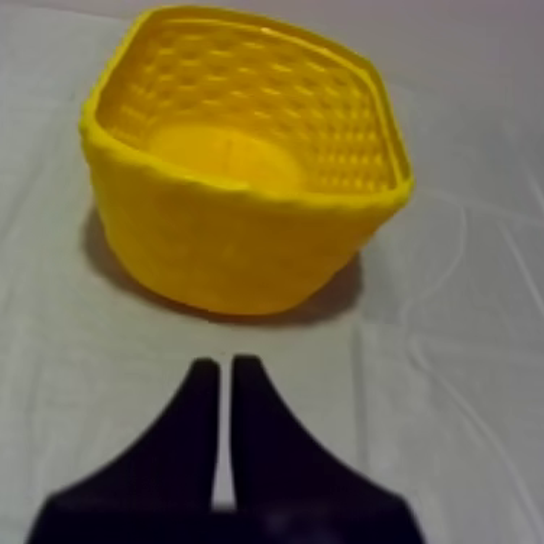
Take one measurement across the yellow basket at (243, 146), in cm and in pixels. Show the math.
True size ~ 15.9 cm
Opposite edges: (83, 113), (389, 215)
Apparent size = sqrt((389 - 83)**2 + (215 - 113)**2) = 323 px
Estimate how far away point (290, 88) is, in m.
0.426
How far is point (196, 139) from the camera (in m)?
0.434
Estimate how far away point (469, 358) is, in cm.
35.6
